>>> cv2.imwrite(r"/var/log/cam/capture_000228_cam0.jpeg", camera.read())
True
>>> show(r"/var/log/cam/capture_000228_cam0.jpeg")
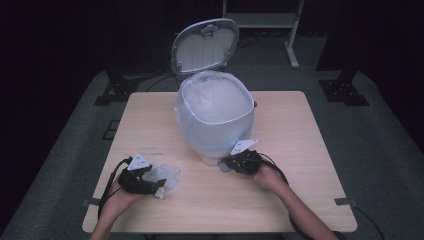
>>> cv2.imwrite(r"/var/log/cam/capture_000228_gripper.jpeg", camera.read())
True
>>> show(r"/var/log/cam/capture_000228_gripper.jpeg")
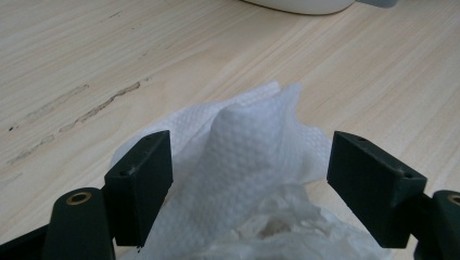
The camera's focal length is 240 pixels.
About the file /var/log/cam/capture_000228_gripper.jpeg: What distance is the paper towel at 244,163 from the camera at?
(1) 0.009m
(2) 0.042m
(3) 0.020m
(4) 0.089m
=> 4
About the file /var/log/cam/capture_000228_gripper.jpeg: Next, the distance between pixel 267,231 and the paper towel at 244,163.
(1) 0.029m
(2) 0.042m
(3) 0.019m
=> 2
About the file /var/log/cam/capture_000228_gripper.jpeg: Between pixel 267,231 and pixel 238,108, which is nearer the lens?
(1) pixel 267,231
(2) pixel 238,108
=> 2
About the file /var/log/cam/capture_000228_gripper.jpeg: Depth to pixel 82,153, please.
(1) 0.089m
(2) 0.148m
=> 2
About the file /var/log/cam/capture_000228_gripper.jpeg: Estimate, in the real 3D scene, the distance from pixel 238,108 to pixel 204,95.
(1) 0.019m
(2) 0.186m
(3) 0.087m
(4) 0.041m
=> 3
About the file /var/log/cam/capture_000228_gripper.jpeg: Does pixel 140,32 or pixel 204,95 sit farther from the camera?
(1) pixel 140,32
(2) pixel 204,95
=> 1
